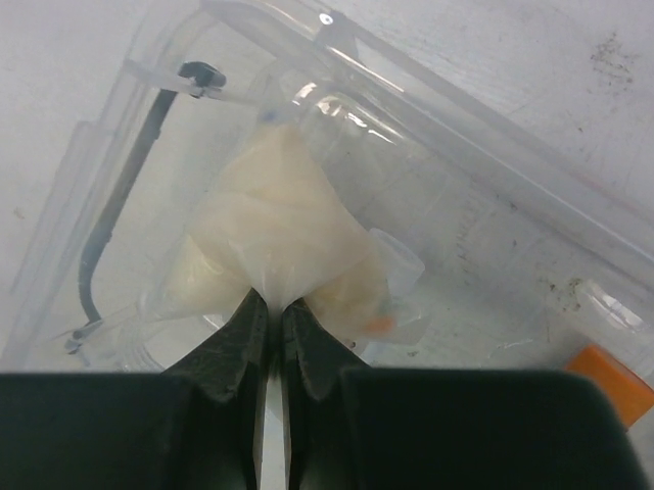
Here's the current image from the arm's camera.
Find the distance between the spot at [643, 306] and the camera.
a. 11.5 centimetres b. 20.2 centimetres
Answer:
b
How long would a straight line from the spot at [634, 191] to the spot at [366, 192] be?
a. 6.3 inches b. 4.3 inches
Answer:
b
